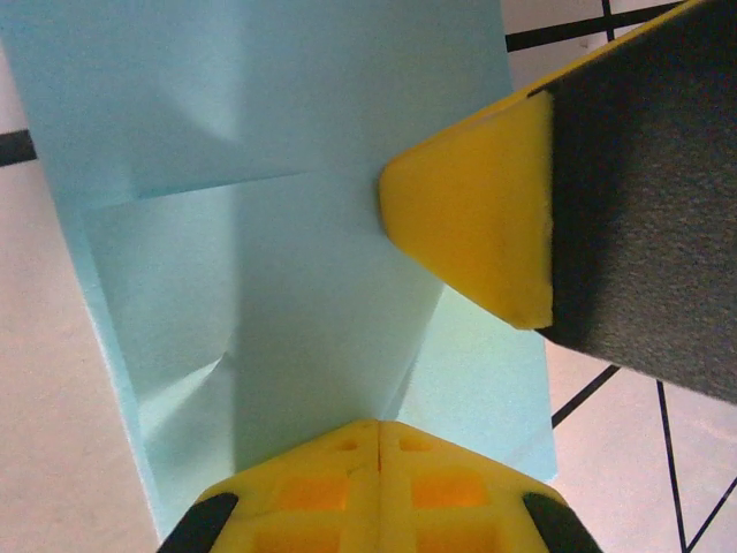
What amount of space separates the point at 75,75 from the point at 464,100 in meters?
0.075

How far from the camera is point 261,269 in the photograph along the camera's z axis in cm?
8.0

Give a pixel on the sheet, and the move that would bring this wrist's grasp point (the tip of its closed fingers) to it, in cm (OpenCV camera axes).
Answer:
[288,230], offset (-1.5, -4.3, -1.1)

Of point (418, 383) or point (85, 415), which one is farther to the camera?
point (418, 383)

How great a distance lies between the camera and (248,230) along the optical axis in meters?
0.078

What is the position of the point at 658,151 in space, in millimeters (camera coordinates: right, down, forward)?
(34, -15, 53)

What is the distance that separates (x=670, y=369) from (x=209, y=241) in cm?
7.1

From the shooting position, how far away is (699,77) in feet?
0.161

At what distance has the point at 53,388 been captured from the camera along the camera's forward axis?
65mm

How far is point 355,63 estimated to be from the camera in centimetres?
8.7

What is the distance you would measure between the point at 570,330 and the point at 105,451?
7.2 cm

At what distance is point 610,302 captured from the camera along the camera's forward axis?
6.1cm

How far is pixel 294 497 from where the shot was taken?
7.1 centimetres

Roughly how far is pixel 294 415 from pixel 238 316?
0.072 feet

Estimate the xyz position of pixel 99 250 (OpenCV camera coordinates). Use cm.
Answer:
(-3.9, -0.4, 6.7)

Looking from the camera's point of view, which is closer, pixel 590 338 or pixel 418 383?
pixel 590 338

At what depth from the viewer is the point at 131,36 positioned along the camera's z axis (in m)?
0.067
